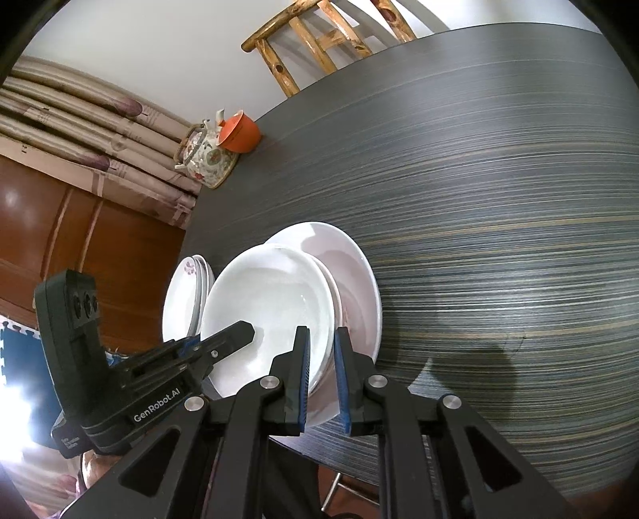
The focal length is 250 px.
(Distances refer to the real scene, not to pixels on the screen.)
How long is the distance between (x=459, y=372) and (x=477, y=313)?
0.139 feet

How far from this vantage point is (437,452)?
0.054 metres

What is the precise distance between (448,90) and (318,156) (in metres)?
0.191

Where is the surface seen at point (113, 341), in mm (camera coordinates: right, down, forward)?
(-873, 303, 745)

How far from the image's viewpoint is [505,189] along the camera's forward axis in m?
0.145

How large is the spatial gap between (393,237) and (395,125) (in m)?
0.142

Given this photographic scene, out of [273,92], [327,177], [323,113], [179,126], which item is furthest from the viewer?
[179,126]

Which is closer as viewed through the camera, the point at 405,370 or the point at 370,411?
the point at 370,411

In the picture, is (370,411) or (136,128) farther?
(136,128)

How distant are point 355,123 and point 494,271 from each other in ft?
0.807

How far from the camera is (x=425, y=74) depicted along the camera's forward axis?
0.224 metres

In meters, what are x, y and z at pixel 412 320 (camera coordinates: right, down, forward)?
(0.070, 0.037, 0.171)

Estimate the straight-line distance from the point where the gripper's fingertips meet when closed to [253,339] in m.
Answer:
0.071

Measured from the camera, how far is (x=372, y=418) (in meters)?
0.066

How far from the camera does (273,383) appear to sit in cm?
7.8

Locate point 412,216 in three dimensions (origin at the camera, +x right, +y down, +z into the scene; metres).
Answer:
(0.080, -0.046, 0.195)

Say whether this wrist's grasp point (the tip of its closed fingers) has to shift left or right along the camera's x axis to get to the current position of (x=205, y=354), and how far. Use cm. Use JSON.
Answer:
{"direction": "left", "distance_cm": 7.4}

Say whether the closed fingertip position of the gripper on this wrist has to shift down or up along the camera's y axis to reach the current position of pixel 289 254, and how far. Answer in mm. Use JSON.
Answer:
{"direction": "up", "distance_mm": 47}

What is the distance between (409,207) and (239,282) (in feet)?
0.505

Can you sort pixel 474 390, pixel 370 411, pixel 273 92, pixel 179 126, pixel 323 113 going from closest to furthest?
pixel 370 411, pixel 474 390, pixel 323 113, pixel 273 92, pixel 179 126

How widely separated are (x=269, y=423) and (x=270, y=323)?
0.120m

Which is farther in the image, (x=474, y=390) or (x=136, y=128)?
(x=136, y=128)

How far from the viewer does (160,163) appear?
0.735 m

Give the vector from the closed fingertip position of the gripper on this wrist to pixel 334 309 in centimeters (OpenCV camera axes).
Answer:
(0.8, -1.5, 0.5)

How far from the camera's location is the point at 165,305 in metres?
0.402

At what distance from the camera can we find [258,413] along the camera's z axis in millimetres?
64

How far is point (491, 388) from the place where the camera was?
0.119 metres
